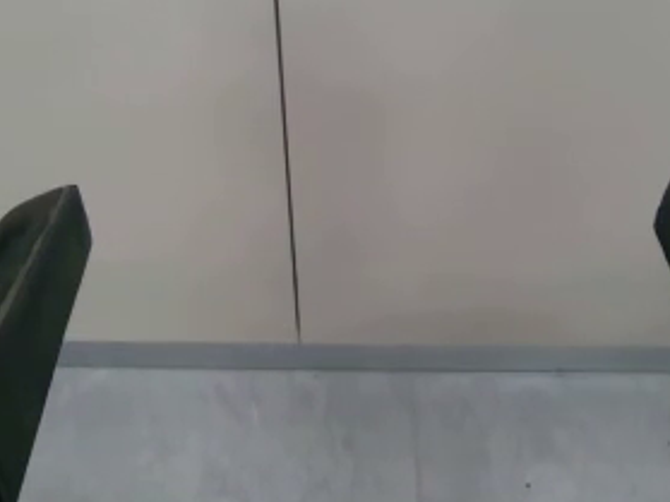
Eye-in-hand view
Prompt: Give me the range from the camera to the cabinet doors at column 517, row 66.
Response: Roughly 58.9 centimeters.

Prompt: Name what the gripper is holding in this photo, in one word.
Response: Nothing

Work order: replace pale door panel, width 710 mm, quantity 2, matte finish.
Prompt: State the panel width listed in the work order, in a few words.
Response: 710 mm

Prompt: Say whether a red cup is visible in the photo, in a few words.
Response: No, there isn't one

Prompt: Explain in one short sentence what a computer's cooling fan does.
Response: It moves air to carry heat away from the computer's parts.

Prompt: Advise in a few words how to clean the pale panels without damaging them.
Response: Wipe gently with a soft cloth

